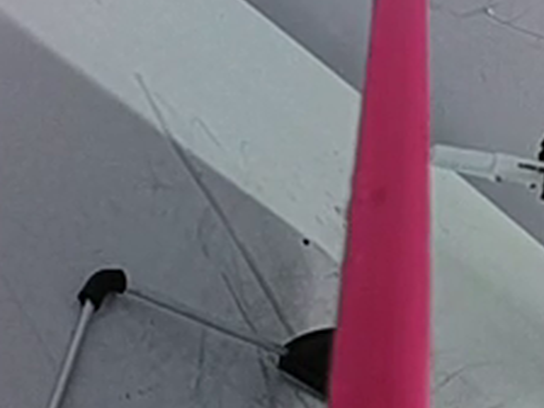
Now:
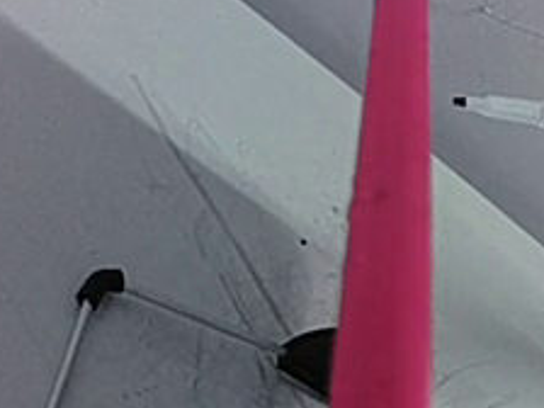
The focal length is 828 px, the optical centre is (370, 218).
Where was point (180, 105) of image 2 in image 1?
[184, 104]
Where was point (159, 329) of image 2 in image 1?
[161, 327]
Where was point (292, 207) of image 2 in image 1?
[295, 207]
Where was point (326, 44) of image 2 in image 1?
[329, 45]
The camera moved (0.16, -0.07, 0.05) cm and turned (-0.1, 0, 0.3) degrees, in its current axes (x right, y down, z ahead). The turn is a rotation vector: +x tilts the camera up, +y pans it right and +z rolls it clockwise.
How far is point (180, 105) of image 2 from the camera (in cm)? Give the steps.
Same point in image 1: (184, 104)
Lens distortion: small
With the camera's turn undone = (184, 104) rotated by (0.1, 0, -0.3) degrees = (183, 104)
Disparity in x = 183 − 180 = 3 px, too small to triangulate
Depth ≈ 48.9 cm
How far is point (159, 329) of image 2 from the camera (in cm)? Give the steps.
Same point in image 1: (161, 327)
Lens distortion: too large to triangulate
Depth ≈ 36.9 cm
